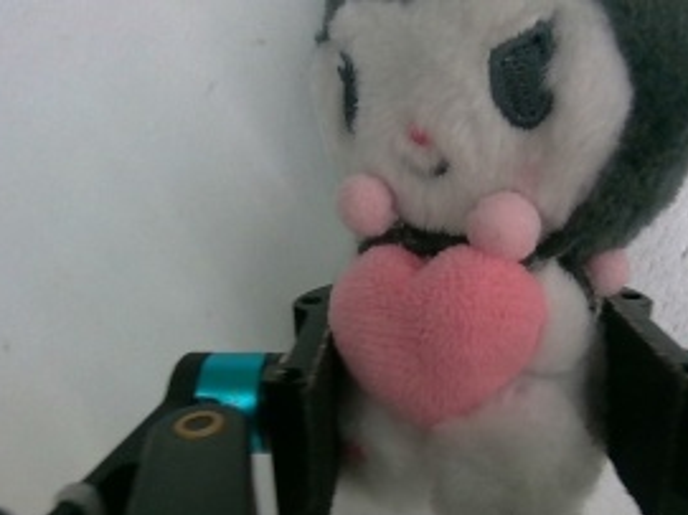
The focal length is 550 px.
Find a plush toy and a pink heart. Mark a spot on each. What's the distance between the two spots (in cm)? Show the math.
Plush toy: at (519, 112), depth ≈ 7.3 cm
Pink heart: at (437, 323), depth ≈ 7.3 cm
Gap in the image plane ≈ 3.0 cm
Depth gap = 7.3 − 7.3 = 0.0 cm
Total distance = √(gap in the image plane² + depth gap²) = √(3.0² + 0.0²) = 3.0 cm
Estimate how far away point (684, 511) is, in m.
0.074
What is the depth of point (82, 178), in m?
0.120
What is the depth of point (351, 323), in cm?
7.8
